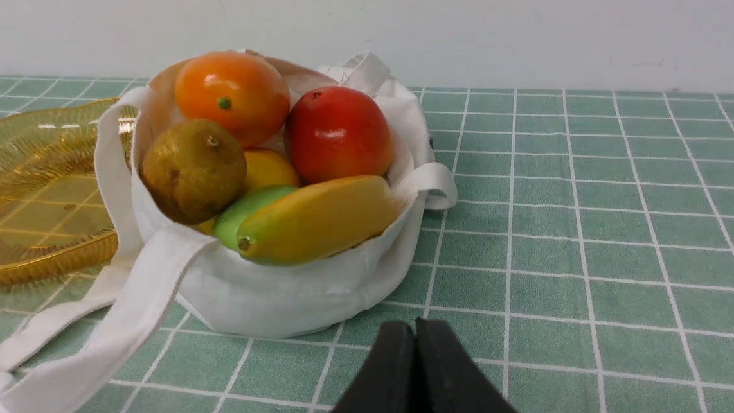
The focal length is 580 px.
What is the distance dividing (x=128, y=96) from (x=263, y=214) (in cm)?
16.3

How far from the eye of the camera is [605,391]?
298mm

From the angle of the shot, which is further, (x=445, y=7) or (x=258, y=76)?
(x=445, y=7)

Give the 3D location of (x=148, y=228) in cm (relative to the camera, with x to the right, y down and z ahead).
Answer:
(-11.2, 1.1, 30.7)

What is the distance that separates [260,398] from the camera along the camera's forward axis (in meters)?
0.31

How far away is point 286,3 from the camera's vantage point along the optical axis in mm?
621

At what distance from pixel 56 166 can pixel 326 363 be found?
351mm

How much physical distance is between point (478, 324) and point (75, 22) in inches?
23.30

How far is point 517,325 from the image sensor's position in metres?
0.34

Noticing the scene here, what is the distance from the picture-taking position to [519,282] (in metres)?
0.37

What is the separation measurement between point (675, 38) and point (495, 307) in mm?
374

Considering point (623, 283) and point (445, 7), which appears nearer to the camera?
point (623, 283)

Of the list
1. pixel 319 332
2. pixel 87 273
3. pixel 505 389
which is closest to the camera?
pixel 505 389

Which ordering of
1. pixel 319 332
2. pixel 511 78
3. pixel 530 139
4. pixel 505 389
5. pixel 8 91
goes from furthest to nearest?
pixel 8 91 > pixel 511 78 > pixel 530 139 > pixel 319 332 > pixel 505 389

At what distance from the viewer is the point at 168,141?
30.3cm

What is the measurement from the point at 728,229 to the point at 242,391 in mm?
343

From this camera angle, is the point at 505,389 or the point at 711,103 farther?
the point at 711,103

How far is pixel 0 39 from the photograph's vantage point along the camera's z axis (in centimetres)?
71.7

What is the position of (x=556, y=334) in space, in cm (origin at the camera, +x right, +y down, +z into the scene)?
(11.0, 7.5, 33.5)

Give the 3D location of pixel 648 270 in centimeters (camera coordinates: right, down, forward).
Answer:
(18.4, 4.2, 37.3)

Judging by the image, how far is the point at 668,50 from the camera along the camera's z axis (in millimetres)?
565

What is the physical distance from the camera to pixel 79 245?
391 millimetres

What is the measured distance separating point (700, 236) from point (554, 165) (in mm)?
129
